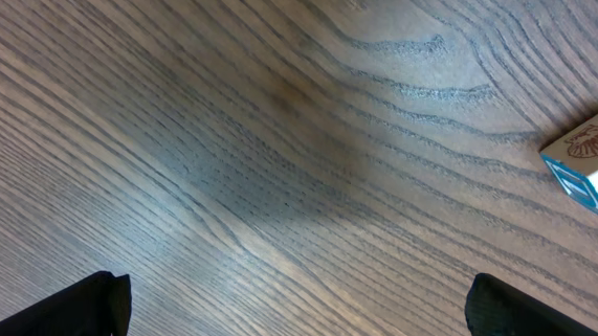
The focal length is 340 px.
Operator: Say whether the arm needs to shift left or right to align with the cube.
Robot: Right
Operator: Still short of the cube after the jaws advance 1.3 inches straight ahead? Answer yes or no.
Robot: Yes
